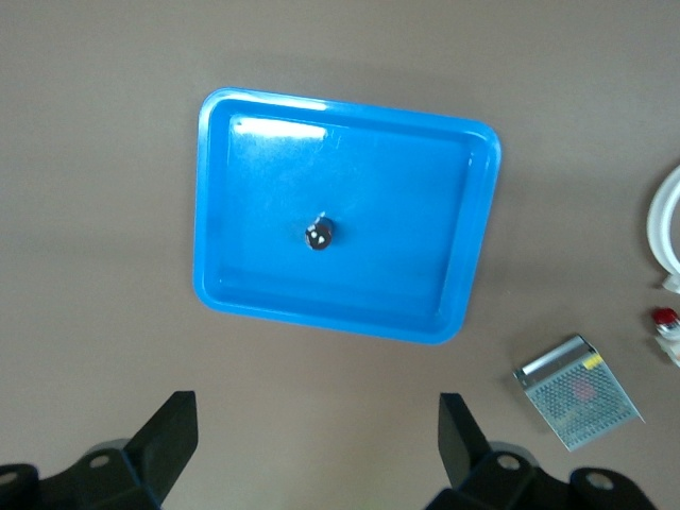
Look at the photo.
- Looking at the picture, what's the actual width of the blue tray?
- Somewhere near 33.3 cm.
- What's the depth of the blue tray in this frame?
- 48.7 cm.
